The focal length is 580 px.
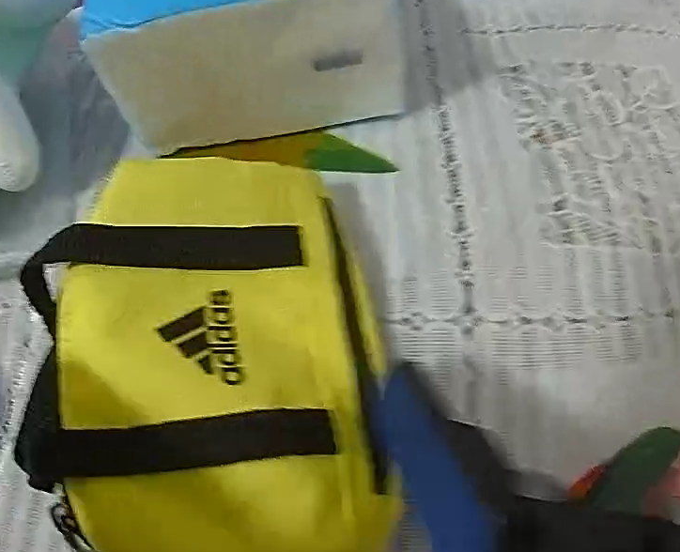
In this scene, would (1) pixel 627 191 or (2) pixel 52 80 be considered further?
(2) pixel 52 80

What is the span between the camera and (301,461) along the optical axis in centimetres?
10.5

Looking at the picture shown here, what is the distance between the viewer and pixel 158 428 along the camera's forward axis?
10.5cm

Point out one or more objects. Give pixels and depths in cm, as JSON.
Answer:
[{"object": "yellow pouch", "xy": [224, 401], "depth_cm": 11.1}, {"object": "tablecloth", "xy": [647, 157], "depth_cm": 17.6}]

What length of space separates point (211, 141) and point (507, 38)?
0.120 meters

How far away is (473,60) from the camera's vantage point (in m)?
0.198

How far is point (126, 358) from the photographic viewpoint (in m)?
0.112

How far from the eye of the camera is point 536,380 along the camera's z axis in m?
0.143

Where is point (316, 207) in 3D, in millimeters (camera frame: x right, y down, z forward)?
(-6, -18, 149)

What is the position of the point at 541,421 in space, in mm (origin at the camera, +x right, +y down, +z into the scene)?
(52, 37, 138)

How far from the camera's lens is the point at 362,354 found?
0.127m

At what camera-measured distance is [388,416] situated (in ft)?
0.356

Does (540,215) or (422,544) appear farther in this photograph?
(540,215)

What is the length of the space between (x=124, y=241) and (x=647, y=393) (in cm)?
14.2

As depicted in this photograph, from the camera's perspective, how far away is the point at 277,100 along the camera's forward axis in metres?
0.170

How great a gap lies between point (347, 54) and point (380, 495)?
11.7 cm

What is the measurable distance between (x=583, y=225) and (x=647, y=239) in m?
0.023

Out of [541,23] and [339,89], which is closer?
[339,89]
